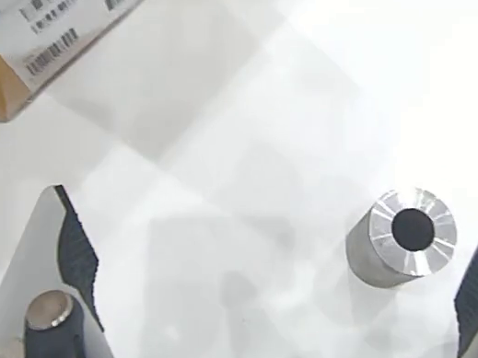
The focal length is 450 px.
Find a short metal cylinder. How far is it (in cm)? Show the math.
Pixel: (407, 234)
Edge pixels: (384, 194), (414, 279)
Apparent size = √((414 − 384)² + (279 − 194)²) = 90 px
Physical size ≈ 3.6 cm
Depth = focal length × physical size ÷ apparent size = 450 × 3.6 ÷ 90 = 18.0 cm
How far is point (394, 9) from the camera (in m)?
0.285
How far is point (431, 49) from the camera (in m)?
0.276
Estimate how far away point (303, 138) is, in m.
0.248
